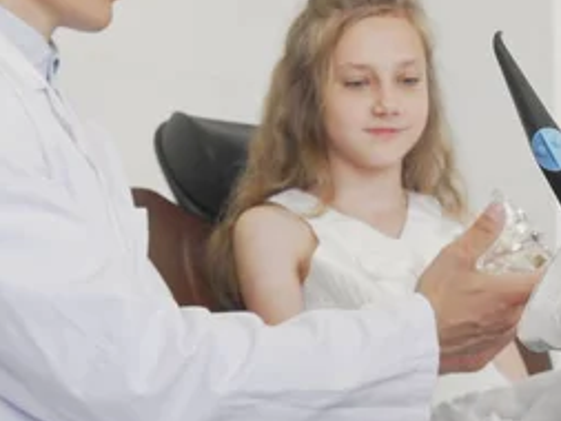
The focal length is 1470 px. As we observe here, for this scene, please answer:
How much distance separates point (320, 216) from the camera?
2.09 meters

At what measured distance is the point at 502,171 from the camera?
3.44m

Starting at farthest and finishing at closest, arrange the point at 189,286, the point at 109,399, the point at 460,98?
the point at 460,98
the point at 189,286
the point at 109,399

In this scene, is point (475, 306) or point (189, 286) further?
point (189, 286)

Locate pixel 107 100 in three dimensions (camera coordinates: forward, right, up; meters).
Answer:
(3.22, -0.37, 0.24)

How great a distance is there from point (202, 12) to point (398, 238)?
55.8 inches

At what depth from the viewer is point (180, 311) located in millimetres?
1283

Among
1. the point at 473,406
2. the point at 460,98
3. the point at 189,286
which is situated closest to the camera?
the point at 473,406

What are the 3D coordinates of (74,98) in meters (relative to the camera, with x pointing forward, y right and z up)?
(3.17, -0.43, 0.24)

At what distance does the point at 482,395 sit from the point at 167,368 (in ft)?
1.55

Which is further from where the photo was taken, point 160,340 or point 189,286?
point 189,286

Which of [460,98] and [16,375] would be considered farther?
[460,98]

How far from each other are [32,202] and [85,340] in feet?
0.42

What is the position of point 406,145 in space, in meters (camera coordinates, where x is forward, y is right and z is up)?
(2.12, 0.18, 0.09)

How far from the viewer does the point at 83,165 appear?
4.43 ft

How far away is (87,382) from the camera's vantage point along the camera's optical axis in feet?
3.93

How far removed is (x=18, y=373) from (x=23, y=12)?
410 mm

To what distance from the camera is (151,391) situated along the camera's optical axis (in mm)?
1201

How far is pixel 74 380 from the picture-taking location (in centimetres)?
120

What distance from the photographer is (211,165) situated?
6.69 feet

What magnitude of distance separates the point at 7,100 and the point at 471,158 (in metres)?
2.33

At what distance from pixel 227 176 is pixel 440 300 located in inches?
32.4

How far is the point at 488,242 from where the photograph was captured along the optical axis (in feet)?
4.06
